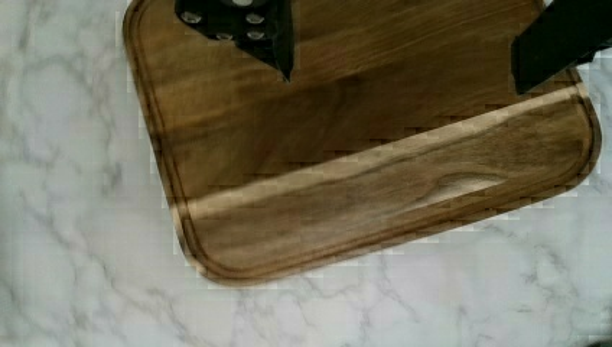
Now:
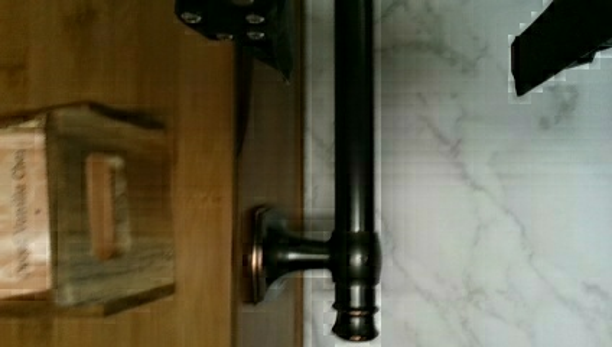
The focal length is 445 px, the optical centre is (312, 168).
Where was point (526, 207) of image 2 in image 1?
[105, 253]
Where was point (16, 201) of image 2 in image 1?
out of view
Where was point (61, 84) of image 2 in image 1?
out of view
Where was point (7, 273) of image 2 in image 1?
out of view
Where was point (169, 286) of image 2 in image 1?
out of view
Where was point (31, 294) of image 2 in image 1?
out of view
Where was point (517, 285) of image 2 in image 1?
[111, 309]
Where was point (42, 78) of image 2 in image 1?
out of view
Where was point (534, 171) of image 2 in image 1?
[105, 227]
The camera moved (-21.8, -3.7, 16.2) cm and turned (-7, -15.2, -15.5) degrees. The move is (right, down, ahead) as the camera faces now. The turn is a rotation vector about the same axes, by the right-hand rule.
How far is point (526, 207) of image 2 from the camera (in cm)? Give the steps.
In image 1: (105, 253)
Lens distortion: small
Without the rotation = (105, 253) rotated by (7, 15.2, 15.5) degrees = (229, 156)
Parallax in x = 229 − 526 = -297 px
Pixels from centre = 229 − 312 = -83 px
Depth = (focal length × move right − pixels from centre × move ahead) / parallax = (445 × (-21.8) − (-83) × 16.2) / (-297) = (-9701 − (-1344.6)) / (-297) = -8356.4 / (-297) = 28.1 cm
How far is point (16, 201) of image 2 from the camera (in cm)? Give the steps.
In image 1: out of view, so can't triangulate
Depth ≈ 17.4 cm
